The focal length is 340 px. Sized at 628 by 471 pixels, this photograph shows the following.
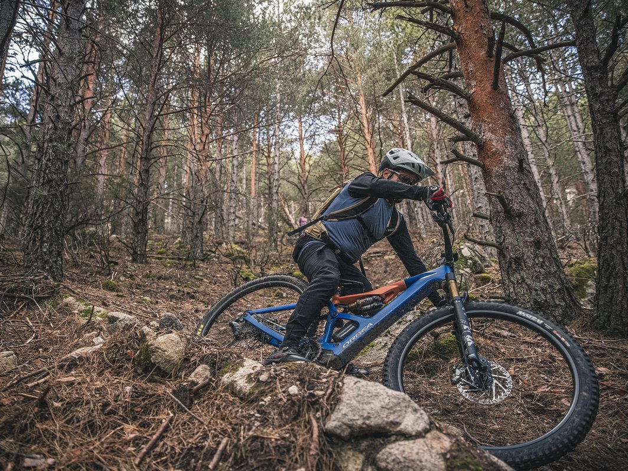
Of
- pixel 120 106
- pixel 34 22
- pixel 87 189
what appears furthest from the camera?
pixel 120 106

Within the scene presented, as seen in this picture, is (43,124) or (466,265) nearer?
(43,124)

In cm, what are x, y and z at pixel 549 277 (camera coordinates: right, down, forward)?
(219, 39, 323)

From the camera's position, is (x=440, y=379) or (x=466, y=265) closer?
(x=440, y=379)

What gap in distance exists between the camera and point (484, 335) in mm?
2773

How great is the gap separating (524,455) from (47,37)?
5067 millimetres

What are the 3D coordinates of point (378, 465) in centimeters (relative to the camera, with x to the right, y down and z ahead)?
(25, 91, 133)

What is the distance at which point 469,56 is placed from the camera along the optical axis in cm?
346

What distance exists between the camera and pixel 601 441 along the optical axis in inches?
80.6

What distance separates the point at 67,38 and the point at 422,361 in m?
5.38

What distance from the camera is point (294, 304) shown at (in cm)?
314

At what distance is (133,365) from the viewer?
2038 millimetres

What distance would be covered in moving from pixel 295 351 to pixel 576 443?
1655 mm

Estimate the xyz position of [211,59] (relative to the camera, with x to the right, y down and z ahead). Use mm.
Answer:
(-3384, -5782, 10994)

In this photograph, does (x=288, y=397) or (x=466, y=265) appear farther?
(x=466, y=265)

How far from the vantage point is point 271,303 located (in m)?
3.74

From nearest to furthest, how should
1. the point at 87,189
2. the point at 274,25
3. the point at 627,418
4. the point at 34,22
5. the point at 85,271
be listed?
1. the point at 627,418
2. the point at 34,22
3. the point at 85,271
4. the point at 87,189
5. the point at 274,25

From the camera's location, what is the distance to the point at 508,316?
86.2 inches

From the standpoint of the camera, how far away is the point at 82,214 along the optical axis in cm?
755

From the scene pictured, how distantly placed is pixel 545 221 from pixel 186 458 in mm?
3475

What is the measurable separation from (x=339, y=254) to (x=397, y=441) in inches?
65.9

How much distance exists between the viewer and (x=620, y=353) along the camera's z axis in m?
2.85

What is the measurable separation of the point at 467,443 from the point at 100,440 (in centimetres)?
161
